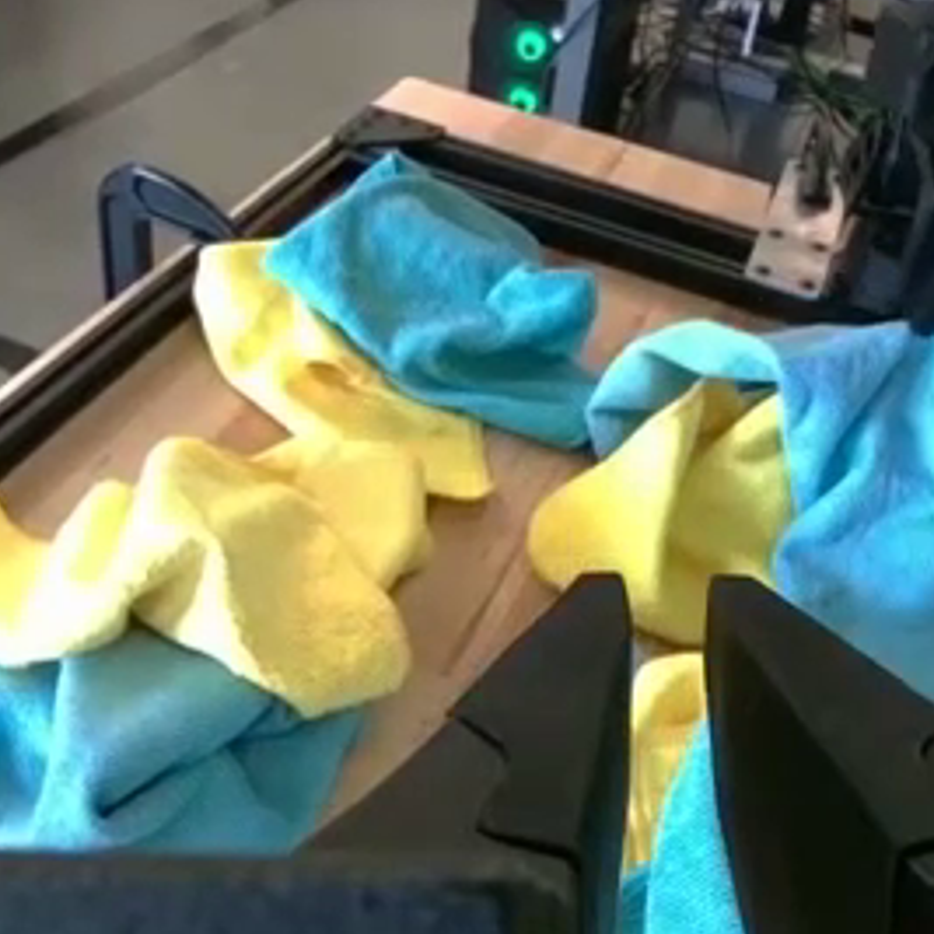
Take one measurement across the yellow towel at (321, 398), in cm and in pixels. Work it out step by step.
Physical size ≈ 5.4 cm
Edges: (293, 432), (359, 355)
Size in pixels = √((359 − 293)² + (432 − 355)²) = 101 px
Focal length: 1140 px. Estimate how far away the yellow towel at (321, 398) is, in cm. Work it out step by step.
Distance = focal length × physical size ÷ size in pixels = 1140 × 5.4 ÷ 101 = 61.0 cm
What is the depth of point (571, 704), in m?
0.076
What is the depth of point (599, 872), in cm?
6.6
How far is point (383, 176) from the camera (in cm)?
64.9
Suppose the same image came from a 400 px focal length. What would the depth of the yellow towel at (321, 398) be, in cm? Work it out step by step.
Distance = focal length × physical size ÷ size in pixels = 400 × 5.4 ÷ 101 = 21.4 cm
